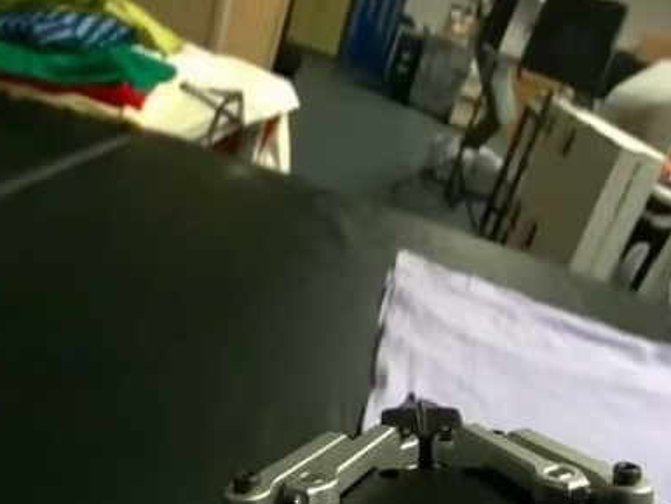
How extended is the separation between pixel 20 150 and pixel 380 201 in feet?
8.843

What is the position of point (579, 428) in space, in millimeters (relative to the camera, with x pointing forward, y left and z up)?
(378, -170, -122)

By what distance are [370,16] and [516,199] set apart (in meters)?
5.776

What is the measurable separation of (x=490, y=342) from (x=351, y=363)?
134mm

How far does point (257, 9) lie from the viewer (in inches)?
90.64

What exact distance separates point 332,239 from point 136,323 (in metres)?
0.229

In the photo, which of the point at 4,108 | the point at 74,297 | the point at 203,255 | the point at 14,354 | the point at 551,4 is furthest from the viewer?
the point at 551,4

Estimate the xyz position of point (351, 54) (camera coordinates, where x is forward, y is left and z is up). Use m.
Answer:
(7.329, -0.218, 2.465)

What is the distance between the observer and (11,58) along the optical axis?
2.139ft

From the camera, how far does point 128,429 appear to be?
11.09 inches

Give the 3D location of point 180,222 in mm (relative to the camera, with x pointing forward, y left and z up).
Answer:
(498, 128, 24)

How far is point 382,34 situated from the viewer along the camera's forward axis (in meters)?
7.078

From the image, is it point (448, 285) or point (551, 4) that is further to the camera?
point (551, 4)

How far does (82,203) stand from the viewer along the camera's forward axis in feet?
1.578

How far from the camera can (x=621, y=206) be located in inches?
50.70

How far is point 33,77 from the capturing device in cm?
65.6

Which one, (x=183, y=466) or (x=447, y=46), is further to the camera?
(x=447, y=46)

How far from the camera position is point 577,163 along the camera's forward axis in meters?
1.482

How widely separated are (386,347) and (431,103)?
241.14 inches

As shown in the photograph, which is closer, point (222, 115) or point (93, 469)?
point (93, 469)

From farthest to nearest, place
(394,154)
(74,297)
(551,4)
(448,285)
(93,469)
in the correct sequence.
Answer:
(394,154) > (551,4) > (448,285) > (74,297) > (93,469)

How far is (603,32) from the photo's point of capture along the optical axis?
1960mm

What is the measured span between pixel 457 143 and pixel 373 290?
359.0cm
